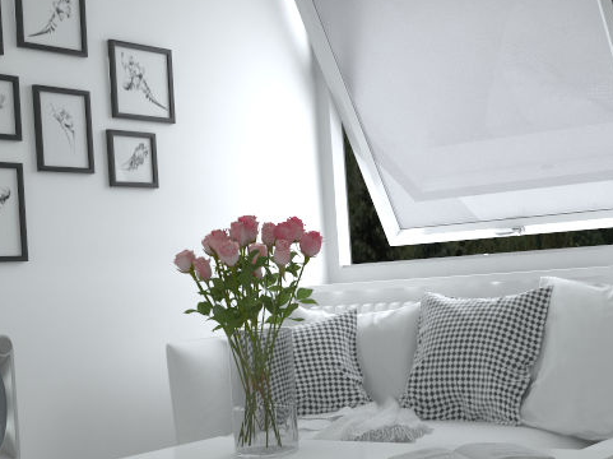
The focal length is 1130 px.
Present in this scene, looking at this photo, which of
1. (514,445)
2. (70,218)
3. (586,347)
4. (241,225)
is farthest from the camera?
(70,218)

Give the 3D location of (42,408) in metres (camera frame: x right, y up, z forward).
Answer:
(-0.83, -0.56, 3.56)

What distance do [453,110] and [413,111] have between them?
18cm

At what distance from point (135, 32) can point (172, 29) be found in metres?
0.19

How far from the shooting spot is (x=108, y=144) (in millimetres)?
3865

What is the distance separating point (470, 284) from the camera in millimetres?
4204

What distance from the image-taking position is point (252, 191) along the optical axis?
4.45m

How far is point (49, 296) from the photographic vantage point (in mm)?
3624

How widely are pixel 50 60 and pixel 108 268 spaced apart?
703 millimetres

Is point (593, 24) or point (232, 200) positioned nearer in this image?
point (593, 24)

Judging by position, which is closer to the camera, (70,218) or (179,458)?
(179,458)

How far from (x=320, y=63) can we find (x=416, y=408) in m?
1.69

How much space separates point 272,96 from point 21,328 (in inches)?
60.9

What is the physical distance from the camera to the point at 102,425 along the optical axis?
3748 mm

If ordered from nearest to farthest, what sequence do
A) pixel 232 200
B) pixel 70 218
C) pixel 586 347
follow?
pixel 586 347, pixel 70 218, pixel 232 200

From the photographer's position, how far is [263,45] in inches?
180

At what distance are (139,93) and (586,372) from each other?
181 cm

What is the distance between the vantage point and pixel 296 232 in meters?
2.86

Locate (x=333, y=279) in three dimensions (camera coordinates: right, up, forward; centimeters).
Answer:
(11, -21, 477)

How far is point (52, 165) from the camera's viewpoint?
3.67 m

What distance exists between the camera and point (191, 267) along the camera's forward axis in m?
2.84

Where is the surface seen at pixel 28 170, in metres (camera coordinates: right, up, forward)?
(-0.87, 0.18, 3.61)

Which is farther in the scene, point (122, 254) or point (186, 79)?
point (186, 79)
